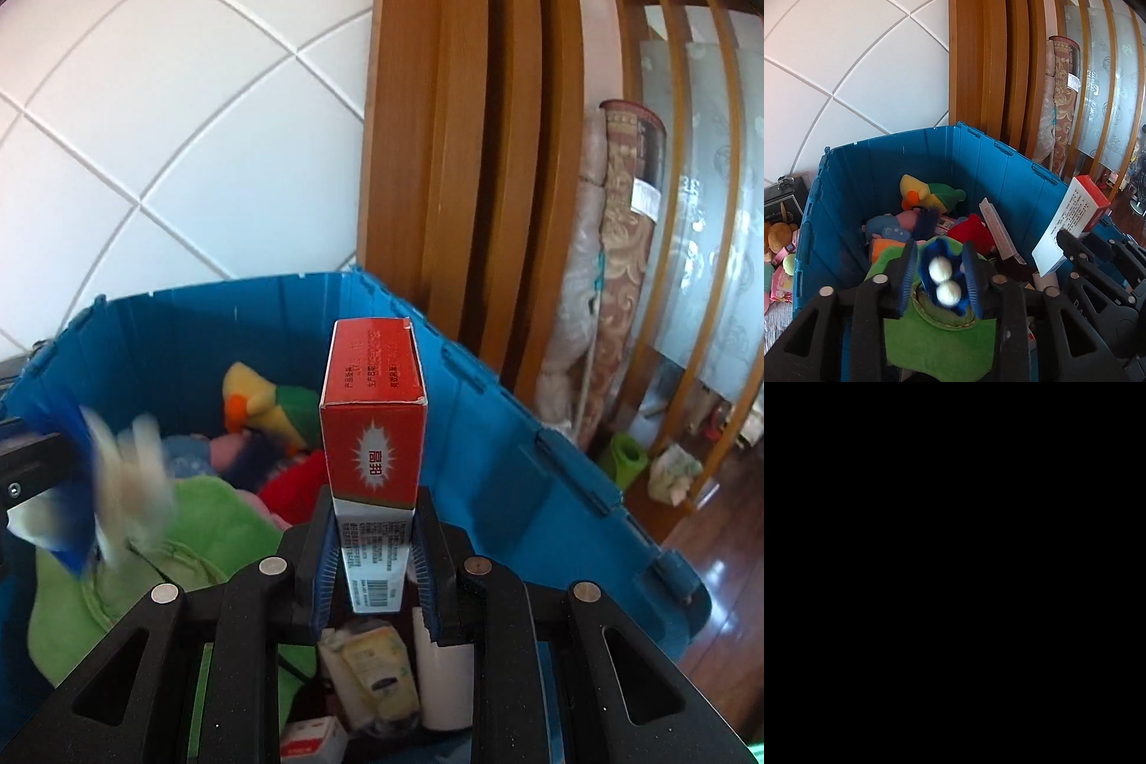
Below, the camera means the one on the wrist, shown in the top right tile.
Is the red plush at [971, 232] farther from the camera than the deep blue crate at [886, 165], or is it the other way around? the deep blue crate
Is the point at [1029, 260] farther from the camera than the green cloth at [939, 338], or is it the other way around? the point at [1029, 260]
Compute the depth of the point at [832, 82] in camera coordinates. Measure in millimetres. 419 millimetres
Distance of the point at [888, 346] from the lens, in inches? 4.9 inches
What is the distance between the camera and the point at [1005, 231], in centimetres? 37.8 centimetres
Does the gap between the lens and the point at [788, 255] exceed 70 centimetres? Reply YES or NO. NO
